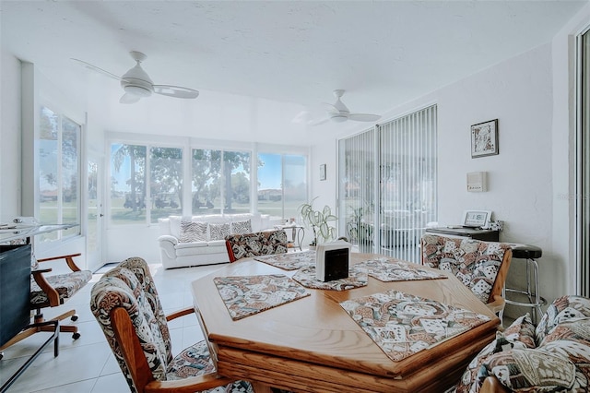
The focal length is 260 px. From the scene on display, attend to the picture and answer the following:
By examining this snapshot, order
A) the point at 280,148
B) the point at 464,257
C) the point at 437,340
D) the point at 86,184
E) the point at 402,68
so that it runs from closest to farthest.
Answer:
the point at 437,340
the point at 464,257
the point at 402,68
the point at 86,184
the point at 280,148

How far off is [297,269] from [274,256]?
428 mm

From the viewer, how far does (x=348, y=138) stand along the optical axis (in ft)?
17.0

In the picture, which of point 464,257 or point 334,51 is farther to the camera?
point 334,51

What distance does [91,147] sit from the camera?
14.2 ft

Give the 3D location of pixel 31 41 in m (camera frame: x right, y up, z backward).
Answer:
(-2.14, 1.26, -2.15)

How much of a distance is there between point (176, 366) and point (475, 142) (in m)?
3.12

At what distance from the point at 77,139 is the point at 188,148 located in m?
2.00

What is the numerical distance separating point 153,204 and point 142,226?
49cm

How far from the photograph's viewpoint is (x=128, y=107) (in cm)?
386

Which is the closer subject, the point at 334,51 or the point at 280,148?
the point at 334,51

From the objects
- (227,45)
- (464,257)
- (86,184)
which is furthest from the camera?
(86,184)

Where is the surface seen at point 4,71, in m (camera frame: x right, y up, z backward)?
(-2.51, 1.08, -2.28)

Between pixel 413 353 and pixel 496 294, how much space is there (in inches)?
43.6

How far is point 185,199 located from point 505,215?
5.35 metres

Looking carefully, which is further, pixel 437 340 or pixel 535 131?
pixel 535 131

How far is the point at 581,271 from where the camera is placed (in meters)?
1.95

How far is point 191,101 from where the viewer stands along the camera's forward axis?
3594mm

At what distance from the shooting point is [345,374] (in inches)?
29.7

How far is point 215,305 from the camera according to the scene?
1.14 m

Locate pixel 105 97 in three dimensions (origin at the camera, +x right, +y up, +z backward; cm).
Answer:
(-249, 130, -348)

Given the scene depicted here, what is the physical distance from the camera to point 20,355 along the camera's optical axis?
211cm

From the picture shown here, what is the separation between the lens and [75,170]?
3.78 m
